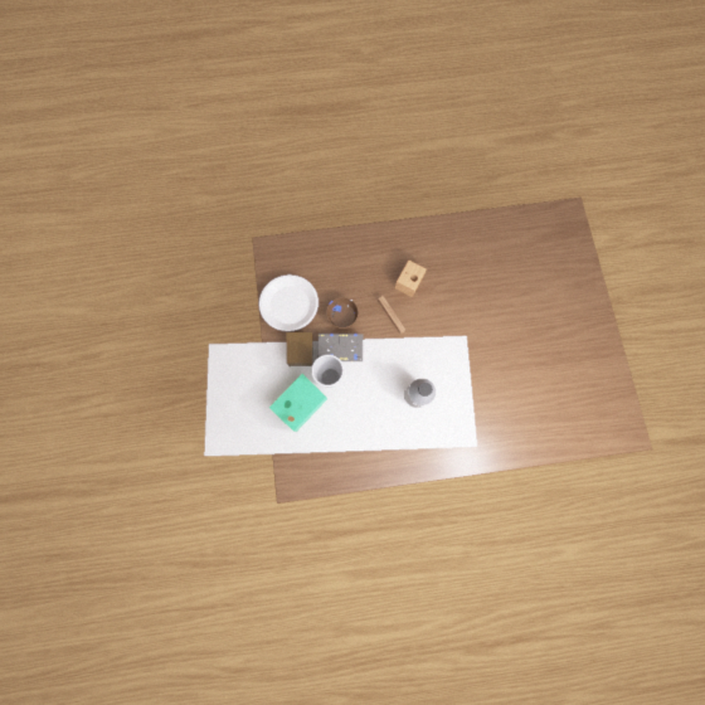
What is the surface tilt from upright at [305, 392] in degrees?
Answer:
~90 degrees
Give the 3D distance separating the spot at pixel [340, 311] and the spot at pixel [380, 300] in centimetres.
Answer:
~11 centimeters
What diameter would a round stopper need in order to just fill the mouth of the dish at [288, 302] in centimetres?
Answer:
~14 centimeters
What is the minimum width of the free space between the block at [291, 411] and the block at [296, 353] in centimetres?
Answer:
~3 centimeters
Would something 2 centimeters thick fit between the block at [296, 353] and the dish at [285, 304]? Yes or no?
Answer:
no
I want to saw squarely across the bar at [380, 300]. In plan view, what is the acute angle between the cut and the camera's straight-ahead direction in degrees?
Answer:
~58 degrees
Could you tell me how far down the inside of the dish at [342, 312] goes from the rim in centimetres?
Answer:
~3 centimeters
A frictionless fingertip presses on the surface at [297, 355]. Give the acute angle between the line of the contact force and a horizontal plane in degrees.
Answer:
~90 degrees
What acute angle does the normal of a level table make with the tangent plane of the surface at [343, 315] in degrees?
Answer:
~90 degrees
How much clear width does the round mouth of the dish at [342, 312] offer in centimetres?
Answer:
~8 centimeters
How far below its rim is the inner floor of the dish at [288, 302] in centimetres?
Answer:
~2 centimeters
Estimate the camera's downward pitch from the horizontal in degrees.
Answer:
~78 degrees
